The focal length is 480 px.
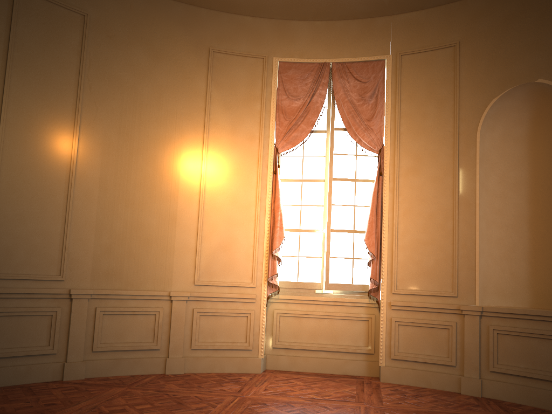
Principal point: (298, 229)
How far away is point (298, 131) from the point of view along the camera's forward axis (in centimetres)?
572

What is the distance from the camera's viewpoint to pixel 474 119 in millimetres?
5119

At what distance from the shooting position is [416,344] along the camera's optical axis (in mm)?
5163

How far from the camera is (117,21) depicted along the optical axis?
5246 millimetres

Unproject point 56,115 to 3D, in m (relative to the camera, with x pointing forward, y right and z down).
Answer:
(4.80, -2.42, -1.14)

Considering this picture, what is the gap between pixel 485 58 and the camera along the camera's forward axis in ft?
16.8

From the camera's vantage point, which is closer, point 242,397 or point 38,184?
point 242,397

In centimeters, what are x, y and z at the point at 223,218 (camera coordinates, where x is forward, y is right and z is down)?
(556, -87, -12)

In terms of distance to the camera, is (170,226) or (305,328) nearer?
(170,226)

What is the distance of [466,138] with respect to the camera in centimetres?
515

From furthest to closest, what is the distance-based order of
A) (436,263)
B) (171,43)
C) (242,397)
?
(171,43)
(436,263)
(242,397)

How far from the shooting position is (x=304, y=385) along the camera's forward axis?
16.1ft

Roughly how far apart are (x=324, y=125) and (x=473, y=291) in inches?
104

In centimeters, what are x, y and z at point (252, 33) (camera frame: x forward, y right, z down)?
(585, -56, -240)

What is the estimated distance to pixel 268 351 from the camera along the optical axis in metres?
5.74

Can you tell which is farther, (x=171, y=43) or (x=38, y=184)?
(x=171, y=43)

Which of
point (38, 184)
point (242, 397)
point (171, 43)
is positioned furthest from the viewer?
point (171, 43)

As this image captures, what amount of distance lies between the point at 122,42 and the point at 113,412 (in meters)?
3.84

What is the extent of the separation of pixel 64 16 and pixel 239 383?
415 centimetres

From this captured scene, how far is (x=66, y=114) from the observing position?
16.0ft

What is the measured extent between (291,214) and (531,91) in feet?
9.65

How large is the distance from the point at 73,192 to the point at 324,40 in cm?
341

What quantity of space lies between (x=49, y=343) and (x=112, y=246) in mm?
1113
